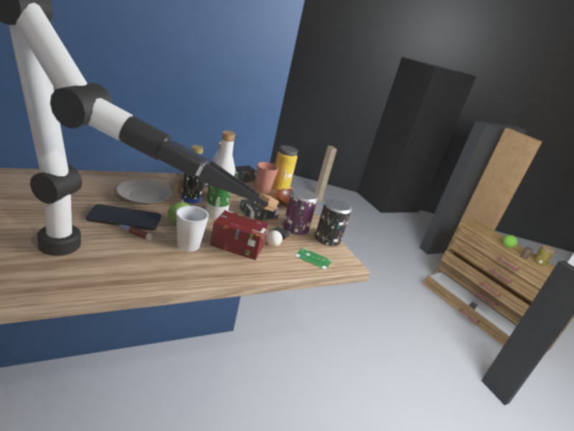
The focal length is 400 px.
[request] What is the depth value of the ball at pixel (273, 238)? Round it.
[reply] ~98 cm
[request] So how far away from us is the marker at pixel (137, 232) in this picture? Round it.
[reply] ~91 cm
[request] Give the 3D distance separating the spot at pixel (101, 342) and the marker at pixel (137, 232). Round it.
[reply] ~99 cm
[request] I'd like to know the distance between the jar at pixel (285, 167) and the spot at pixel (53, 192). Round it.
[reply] ~69 cm
